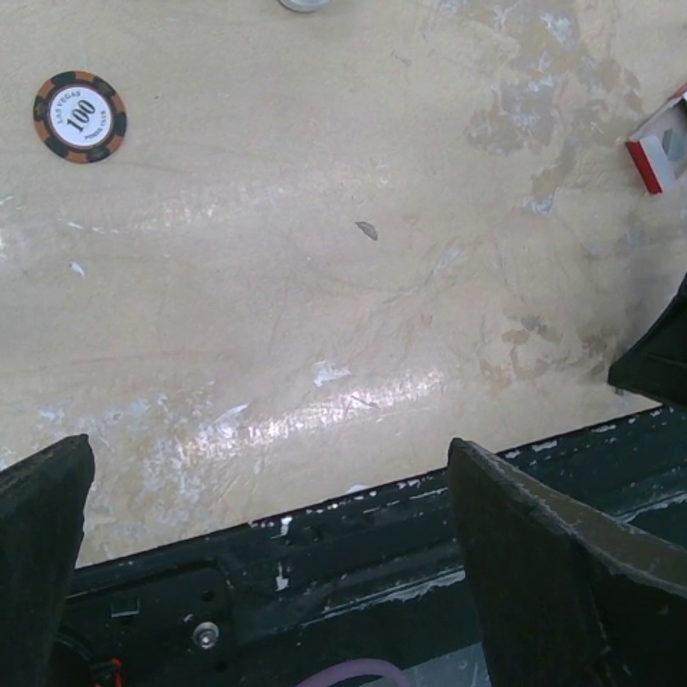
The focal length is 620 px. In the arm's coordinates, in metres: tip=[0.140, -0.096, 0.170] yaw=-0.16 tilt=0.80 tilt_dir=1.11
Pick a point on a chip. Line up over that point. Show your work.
Chip: at (80, 122)
Where the gripper would land: (184, 370)
Error right in the image ≈ -0.047 m
Error up in the image ≈ 0.114 m
Image right, in the arm's axes = (cos(yaw), sin(yaw)) = (cos(-0.16), sin(-0.16)) = (0.987, -0.159)
Image up, in the arm's axes = (-sin(yaw), cos(yaw)) = (0.159, 0.987)
Move = error right × image right + error up × image up = -0.047 × (0.987, -0.159) + 0.114 × (0.159, 0.987) = (-0.028, 0.120) m
New position = tip + move = (0.140, -0.096) + (-0.028, 0.120) = (0.112, 0.024) m
Length of the move = √((-0.028)² + 0.120²) = 0.123 m
Already lined up (within 0.02 m)? 0.123 ≥ 0.02, so no
